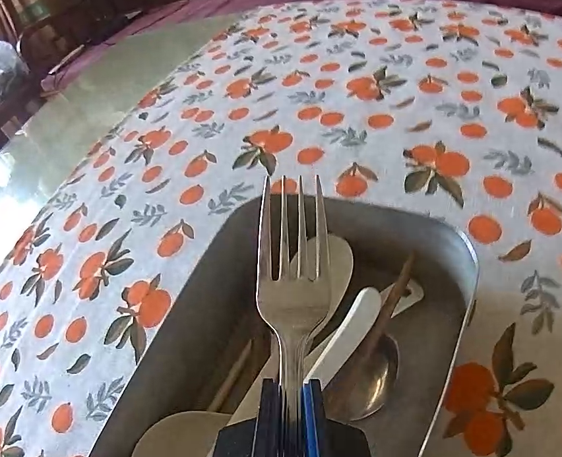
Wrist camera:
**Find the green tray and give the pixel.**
not in this picture

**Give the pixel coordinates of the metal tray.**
(458, 258)

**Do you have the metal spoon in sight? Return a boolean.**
true

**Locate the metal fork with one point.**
(293, 284)

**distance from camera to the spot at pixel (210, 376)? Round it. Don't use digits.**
eight inches

